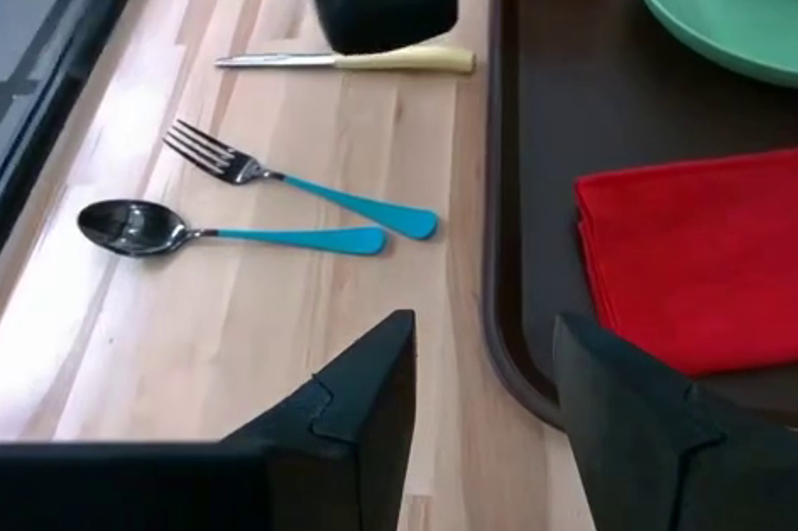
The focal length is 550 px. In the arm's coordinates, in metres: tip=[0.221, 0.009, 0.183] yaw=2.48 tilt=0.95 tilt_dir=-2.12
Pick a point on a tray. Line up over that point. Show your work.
Tray: pixel (611, 98)
Going straight down, the gripper lands at: (524, 497)
Offset right in the image ≈ 0.077 m
Offset up in the image ≈ 0.241 m
Image right, in the arm's axes = (cos(yaw), sin(yaw)) = (cos(2.48), sin(2.48)) = (-0.789, 0.614)
Image up, in the arm's axes = (-sin(yaw), cos(yaw)) = (-0.614, -0.789)
Move = offset right · image right + offset up · image up = 0.077 · (-0.789, 0.614) + 0.241 · (-0.614, -0.789) = (-0.209, -0.143) m
Target = tip + move = (0.221, 0.009) + (-0.209, -0.143) = (0.012, -0.134) m
Distance to move = √((-0.209)² + (-0.143)²) = 0.253 m
Lined up already (within 0.02 m)? 0.253 ≥ 0.02, so no
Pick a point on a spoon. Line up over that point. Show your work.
Spoon: pixel (129, 225)
Going straight down, the gripper lands at: (524, 497)
Offset right in the image ≈ -0.238 m
Offset up in the image ≈ 0.159 m
Image right, in the arm's axes = (cos(yaw), sin(yaw)) = (cos(2.48), sin(2.48)) = (-0.789, 0.614)
Image up, in the arm's axes = (-sin(yaw), cos(yaw)) = (-0.614, -0.789)
Move = offset right · image right + offset up · image up = -0.238 · (-0.789, 0.614) + 0.159 · (-0.614, -0.789) = (0.090, -0.272) m
Target = tip + move = (0.221, 0.009) + (0.090, -0.272) = (0.311, -0.263) m
Distance to move = √(0.090² + (-0.272)²) = 0.287 m
Lined up already (within 0.02 m)? 0.287 ≥ 0.02, so no
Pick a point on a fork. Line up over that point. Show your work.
Fork: pixel (220, 161)
Going straight down, the gripper lands at: (524, 497)
Offset right in the image ≈ -0.195 m
Offset up in the image ≈ 0.218 m
Image right, in the arm's axes = (cos(yaw), sin(yaw)) = (cos(2.48), sin(2.48)) = (-0.789, 0.614)
Image up, in the arm's axes = (-sin(yaw), cos(yaw)) = (-0.614, -0.789)
Move = offset right · image right + offset up · image up = -0.195 · (-0.789, 0.614) + 0.218 · (-0.614, -0.789) = (0.020, -0.292) m
Target = tip + move = (0.221, 0.009) + (0.020, -0.292) = (0.241, -0.283) m
Distance to move = √(0.020² + (-0.292)²) = 0.293 m
Lined up already (within 0.02 m)? 0.293 ≥ 0.02, so no
